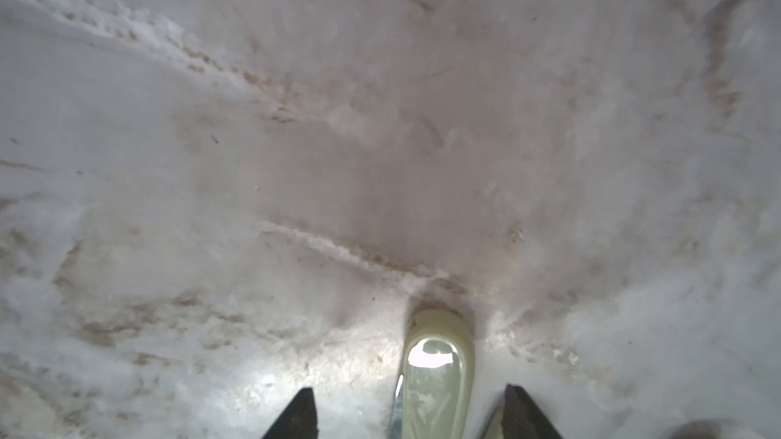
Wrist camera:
The blurred green knife at pixel (432, 384) is located one centimetre from the end effector's fingertips.
